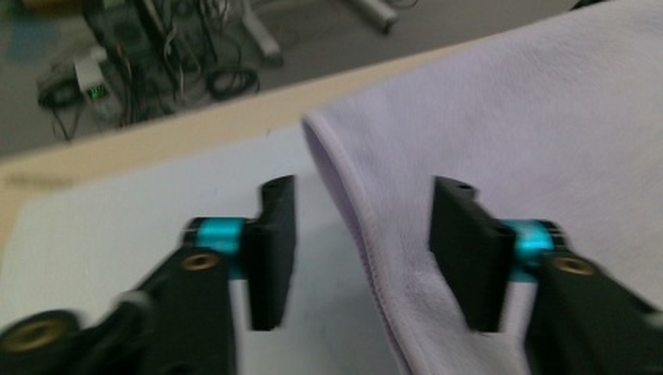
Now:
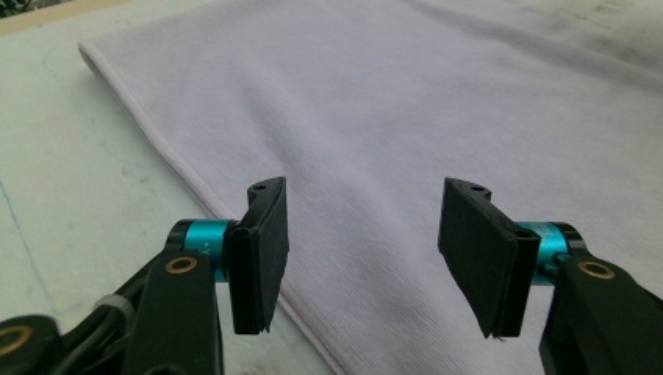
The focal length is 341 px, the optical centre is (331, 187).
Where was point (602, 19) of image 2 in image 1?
out of view
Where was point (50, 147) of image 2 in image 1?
hidden
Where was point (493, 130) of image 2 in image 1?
out of view
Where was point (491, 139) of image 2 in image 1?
out of view
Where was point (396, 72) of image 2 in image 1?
out of view
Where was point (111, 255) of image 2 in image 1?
out of view
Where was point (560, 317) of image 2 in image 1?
on the gripper
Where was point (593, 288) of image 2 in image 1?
on the gripper
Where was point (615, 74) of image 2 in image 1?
out of view
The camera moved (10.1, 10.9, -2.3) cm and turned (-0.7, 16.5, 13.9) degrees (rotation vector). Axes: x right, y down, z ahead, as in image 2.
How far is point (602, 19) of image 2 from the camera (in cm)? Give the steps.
Match in image 1: out of view, so can't triangulate
Estimated depth ≈ 32.9 cm
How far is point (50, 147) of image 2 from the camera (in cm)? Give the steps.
Match in image 1: hidden, so can't triangulate
Estimated depth ≈ 20.3 cm
